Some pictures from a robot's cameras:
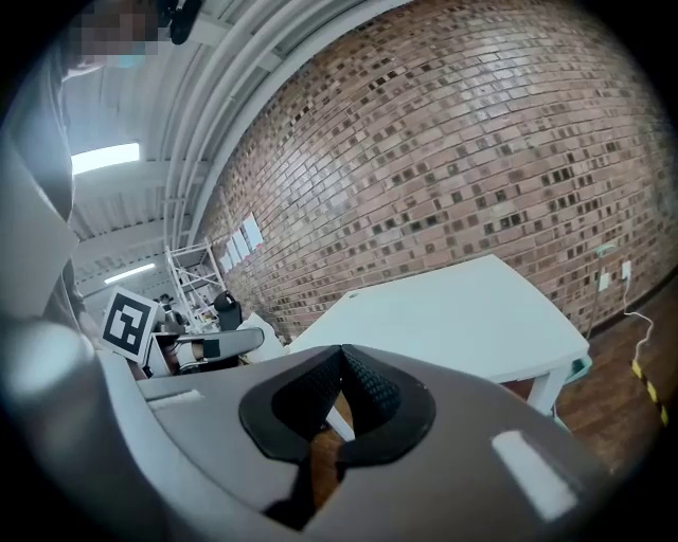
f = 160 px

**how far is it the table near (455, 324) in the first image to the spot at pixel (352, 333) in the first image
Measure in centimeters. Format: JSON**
{"estimate_cm": 31.1}

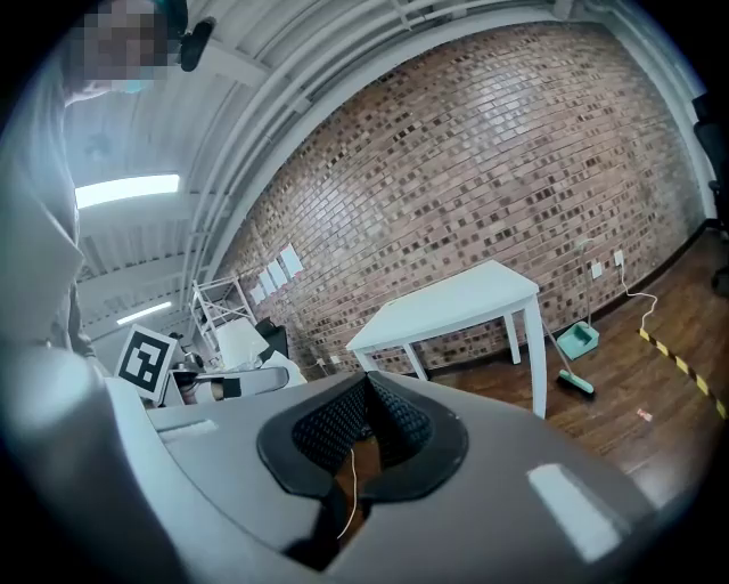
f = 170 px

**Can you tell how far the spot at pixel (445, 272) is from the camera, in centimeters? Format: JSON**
{"estimate_cm": 107.3}

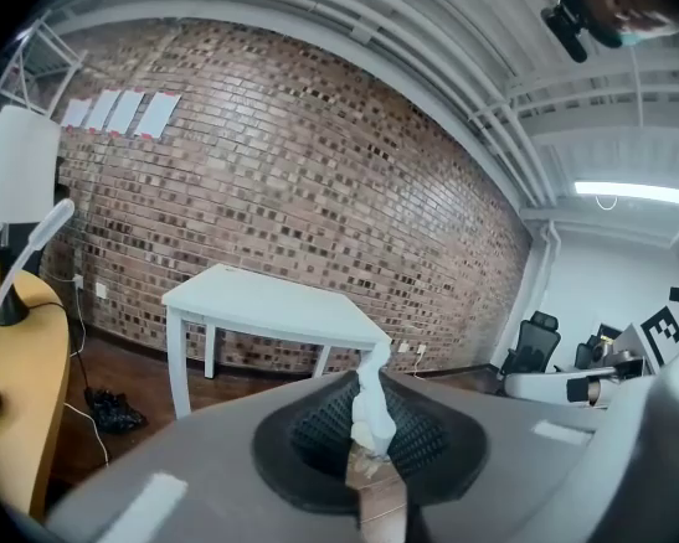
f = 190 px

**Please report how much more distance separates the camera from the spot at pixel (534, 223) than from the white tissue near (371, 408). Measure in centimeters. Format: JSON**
{"estimate_cm": 186.8}

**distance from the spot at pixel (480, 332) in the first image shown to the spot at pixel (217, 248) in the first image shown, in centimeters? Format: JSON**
{"estimate_cm": 262.9}

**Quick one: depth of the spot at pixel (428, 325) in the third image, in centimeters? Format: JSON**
{"estimate_cm": 159.9}

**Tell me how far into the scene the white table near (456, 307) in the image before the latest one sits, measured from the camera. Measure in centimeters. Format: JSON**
{"estimate_cm": 62.8}

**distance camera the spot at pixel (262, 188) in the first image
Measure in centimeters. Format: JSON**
{"estimate_cm": 114.5}

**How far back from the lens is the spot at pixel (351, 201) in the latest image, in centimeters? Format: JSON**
{"estimate_cm": 117.5}

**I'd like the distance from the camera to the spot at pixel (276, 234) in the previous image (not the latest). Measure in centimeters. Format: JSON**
{"estimate_cm": 166.1}

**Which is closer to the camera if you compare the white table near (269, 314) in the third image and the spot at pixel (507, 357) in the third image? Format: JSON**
{"estimate": "white table near (269, 314) in the third image"}

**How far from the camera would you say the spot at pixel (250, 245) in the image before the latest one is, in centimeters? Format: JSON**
{"estimate_cm": 193.3}

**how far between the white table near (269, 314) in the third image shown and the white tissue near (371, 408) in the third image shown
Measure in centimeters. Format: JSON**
{"estimate_cm": 60.3}

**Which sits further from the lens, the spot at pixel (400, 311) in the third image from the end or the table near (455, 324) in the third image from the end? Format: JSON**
{"estimate": "spot at pixel (400, 311) in the third image from the end"}

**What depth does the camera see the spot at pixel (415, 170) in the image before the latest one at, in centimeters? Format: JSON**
{"estimate_cm": 97.8}

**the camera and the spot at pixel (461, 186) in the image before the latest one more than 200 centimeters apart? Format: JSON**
{"estimate": false}

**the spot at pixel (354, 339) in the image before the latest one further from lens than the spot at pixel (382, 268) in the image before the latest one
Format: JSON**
{"estimate": false}

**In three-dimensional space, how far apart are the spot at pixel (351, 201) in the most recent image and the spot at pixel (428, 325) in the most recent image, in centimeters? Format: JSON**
{"estimate_cm": 130.3}

